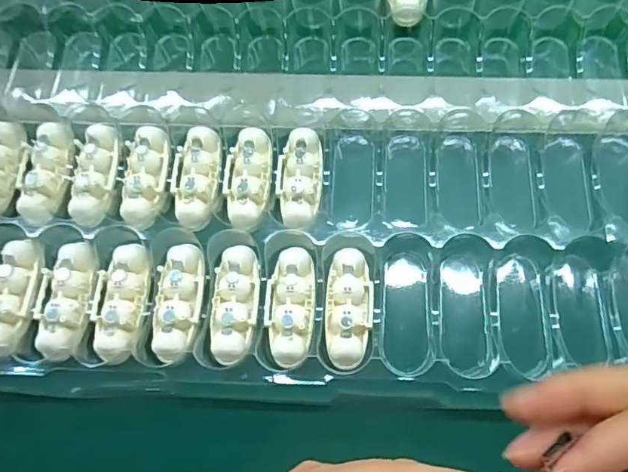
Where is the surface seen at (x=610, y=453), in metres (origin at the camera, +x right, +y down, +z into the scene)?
(0.092, 0.067, 0.150)

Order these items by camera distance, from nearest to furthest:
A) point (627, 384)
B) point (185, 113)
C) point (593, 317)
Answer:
point (627, 384) < point (593, 317) < point (185, 113)

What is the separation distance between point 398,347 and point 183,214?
14.4 centimetres

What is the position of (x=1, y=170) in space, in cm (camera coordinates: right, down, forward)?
(-18.6, -4.0, 31.7)

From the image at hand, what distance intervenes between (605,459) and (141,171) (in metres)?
0.271

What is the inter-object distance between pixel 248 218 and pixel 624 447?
208 mm

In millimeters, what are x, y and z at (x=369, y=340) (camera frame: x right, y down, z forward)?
(31, 55, 267)

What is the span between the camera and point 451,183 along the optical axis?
0.324m

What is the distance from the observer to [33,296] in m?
0.290

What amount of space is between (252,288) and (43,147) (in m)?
0.156

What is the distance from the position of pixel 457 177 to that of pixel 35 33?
303 millimetres

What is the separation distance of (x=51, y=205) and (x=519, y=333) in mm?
276

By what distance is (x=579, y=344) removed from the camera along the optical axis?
26.0 centimetres

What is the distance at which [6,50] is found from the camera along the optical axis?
35.6 centimetres

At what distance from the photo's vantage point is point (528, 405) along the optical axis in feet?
0.554

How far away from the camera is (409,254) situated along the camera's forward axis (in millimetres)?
291

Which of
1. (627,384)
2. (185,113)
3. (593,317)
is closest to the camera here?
(627,384)

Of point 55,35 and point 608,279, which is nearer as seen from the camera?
point 608,279

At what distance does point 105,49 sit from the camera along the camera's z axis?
0.348m

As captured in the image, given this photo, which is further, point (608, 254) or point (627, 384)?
point (608, 254)

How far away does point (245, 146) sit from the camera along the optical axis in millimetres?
302

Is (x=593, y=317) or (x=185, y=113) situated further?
(x=185, y=113)

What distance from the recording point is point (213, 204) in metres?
0.304
